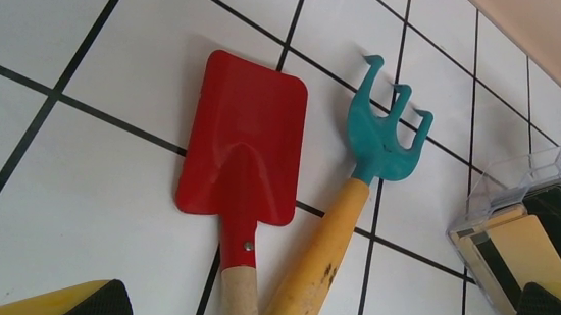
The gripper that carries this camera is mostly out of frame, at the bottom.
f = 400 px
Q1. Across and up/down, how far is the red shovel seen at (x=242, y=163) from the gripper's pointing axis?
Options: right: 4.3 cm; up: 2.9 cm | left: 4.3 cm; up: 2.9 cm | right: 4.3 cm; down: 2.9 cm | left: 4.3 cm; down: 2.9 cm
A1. left: 4.3 cm; down: 2.9 cm

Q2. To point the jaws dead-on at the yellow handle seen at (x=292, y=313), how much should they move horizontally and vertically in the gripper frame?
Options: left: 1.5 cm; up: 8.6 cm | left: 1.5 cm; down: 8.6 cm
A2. left: 1.5 cm; down: 8.6 cm

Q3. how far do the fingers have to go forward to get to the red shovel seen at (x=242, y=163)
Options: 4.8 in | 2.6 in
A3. 4.8 in

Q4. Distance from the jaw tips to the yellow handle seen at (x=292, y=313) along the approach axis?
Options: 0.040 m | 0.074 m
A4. 0.074 m

